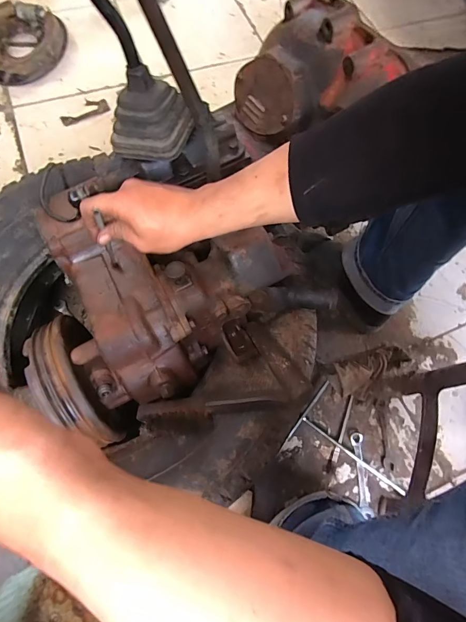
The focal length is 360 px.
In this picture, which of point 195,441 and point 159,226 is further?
point 195,441

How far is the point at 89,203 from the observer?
381 mm

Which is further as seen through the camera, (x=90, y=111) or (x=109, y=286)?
(x=90, y=111)

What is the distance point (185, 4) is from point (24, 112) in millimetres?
684

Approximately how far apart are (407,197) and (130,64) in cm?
36.5

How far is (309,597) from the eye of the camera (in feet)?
0.488

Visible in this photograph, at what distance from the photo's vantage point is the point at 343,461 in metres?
0.699

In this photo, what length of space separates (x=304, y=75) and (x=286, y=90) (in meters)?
0.029

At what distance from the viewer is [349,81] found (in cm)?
47.3

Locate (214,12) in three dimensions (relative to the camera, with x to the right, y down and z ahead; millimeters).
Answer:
(-66, -1015, 1237)

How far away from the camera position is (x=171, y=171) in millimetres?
532

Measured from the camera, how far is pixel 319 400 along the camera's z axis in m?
0.732

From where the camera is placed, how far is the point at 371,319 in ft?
2.552

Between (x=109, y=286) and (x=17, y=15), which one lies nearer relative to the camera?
(x=109, y=286)

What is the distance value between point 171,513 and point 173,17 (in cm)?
148.6

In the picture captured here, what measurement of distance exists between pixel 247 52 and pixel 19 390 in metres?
1.226

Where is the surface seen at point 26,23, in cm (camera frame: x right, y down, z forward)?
(-59.7, -82.5, 101.4)

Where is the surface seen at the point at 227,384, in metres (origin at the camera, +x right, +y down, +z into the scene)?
(-0.011, 0.122, 0.578)

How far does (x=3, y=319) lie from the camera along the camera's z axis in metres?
0.594

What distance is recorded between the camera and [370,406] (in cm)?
74.2

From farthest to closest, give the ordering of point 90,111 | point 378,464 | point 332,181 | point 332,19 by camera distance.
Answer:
point 90,111, point 378,464, point 332,19, point 332,181

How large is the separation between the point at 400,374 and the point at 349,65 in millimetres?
585

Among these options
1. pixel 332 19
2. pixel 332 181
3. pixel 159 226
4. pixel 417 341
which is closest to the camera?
pixel 332 181
